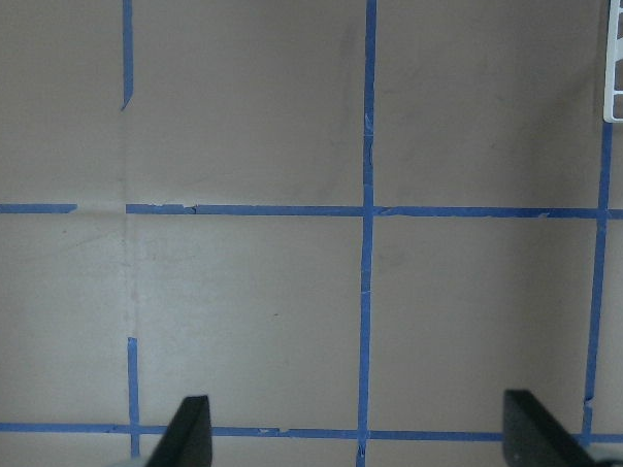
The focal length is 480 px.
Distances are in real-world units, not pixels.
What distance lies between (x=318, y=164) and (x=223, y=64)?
13.8cm

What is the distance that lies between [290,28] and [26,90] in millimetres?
276

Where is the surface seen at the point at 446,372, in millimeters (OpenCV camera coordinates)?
(142, 147, 506)

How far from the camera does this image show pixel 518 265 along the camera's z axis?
492 millimetres

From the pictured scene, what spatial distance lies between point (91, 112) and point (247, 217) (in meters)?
0.190

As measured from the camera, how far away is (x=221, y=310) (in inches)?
19.96

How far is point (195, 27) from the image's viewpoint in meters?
0.478

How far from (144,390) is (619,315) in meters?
0.506

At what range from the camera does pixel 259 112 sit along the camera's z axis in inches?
19.10

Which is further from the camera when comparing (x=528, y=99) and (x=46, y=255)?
(x=46, y=255)

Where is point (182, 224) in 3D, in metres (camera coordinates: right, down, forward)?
(-0.134, -0.010, 0.499)

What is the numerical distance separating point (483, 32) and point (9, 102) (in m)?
0.483

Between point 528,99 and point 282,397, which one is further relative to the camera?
point 282,397

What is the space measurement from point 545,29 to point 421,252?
0.251 metres

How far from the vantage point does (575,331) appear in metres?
0.497

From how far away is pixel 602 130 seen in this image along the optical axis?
476 millimetres

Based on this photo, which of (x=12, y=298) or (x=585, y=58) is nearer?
(x=585, y=58)

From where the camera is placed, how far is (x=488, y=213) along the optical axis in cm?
48.8

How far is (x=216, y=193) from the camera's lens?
495mm

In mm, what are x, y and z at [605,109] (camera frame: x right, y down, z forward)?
(291, -122, 468)

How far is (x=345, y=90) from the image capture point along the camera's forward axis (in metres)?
0.480
